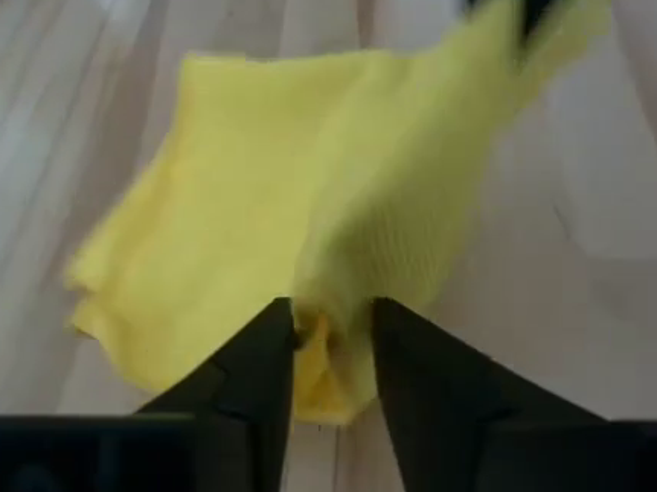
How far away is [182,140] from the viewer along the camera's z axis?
0.787 ft

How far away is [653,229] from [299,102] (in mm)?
162

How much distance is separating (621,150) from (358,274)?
177 millimetres

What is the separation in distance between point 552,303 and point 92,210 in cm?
20.6

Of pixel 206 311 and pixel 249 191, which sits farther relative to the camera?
pixel 249 191

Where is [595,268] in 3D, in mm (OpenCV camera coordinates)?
(104, 9, 200)

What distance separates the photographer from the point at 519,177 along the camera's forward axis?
0.738 ft

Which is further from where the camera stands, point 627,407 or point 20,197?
point 20,197

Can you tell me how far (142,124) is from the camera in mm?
258

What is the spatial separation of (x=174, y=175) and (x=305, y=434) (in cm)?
13.2

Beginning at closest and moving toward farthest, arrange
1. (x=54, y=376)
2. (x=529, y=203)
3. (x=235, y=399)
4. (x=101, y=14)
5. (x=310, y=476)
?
(x=235, y=399), (x=310, y=476), (x=54, y=376), (x=529, y=203), (x=101, y=14)

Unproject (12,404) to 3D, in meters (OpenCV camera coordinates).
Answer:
(-0.123, 0.062, 0.183)

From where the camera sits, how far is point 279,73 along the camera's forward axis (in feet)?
0.800

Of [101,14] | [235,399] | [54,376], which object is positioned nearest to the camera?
[235,399]

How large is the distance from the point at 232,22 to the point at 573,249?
23.0 cm

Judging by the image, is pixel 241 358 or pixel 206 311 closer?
pixel 241 358

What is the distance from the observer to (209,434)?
0.036 meters

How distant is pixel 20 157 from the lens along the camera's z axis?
0.823 feet

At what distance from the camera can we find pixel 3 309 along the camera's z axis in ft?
0.671

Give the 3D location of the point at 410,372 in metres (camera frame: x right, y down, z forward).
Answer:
(0.013, 0.021, 0.082)

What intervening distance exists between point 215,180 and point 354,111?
72mm

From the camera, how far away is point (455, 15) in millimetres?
285

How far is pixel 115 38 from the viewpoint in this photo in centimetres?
29.7
